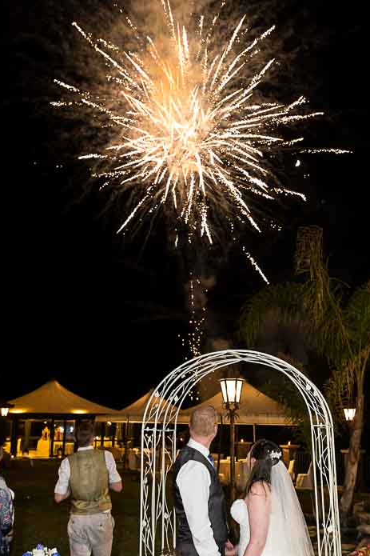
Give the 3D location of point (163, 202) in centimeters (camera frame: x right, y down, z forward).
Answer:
(-57, -202, 1554)

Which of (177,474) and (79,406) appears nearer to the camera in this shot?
(177,474)

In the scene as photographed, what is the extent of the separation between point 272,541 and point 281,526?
138mm

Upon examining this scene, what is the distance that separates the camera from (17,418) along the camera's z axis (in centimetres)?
2516

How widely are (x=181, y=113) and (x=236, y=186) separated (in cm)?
211

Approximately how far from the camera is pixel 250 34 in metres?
11.1

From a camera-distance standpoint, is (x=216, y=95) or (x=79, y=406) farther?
(x=79, y=406)

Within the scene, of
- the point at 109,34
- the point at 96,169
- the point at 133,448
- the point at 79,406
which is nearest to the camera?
the point at 109,34

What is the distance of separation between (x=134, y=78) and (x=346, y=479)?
8.95 m

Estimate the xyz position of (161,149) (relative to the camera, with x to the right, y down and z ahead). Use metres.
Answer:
(-0.50, -2.83, 12.89)

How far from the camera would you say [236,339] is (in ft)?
39.9

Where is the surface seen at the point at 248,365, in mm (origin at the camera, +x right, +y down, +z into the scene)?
(3140, 4274, 27566)

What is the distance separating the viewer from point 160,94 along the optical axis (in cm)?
1183

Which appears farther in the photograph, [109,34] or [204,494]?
[109,34]

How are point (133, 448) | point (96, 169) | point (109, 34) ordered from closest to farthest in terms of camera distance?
point (109, 34) → point (96, 169) → point (133, 448)

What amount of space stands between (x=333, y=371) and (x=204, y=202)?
19.2ft

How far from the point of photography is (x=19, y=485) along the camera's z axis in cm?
1714

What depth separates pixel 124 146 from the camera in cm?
1256

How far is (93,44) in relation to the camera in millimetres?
10830

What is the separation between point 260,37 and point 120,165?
13.3 ft

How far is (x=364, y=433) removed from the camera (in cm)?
1902

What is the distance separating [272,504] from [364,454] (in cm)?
1448

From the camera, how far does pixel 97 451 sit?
5685 millimetres
